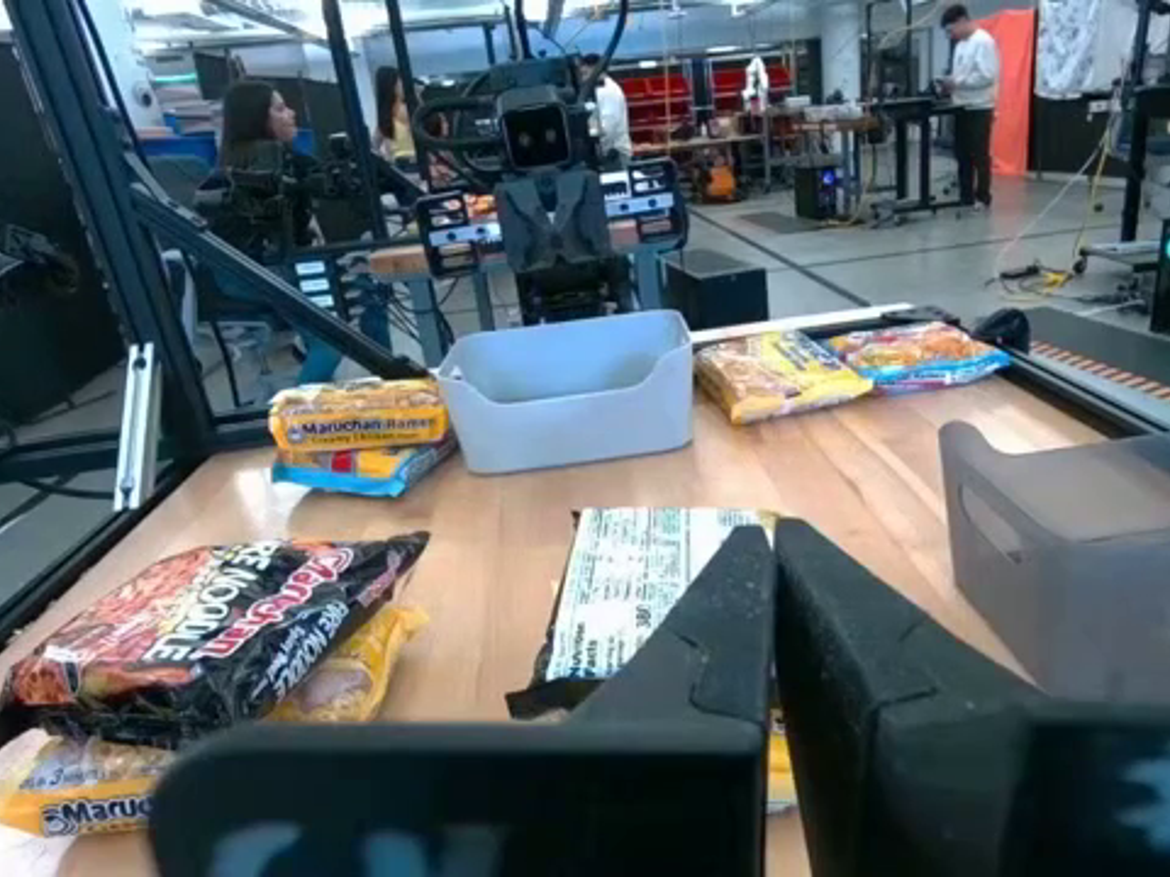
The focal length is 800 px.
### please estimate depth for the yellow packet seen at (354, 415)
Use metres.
0.588 m

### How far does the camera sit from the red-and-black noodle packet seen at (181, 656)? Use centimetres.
29.7 cm

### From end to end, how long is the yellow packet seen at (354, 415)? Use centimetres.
12.3 cm

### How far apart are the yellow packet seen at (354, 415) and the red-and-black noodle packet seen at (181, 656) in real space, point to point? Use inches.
12.3 in

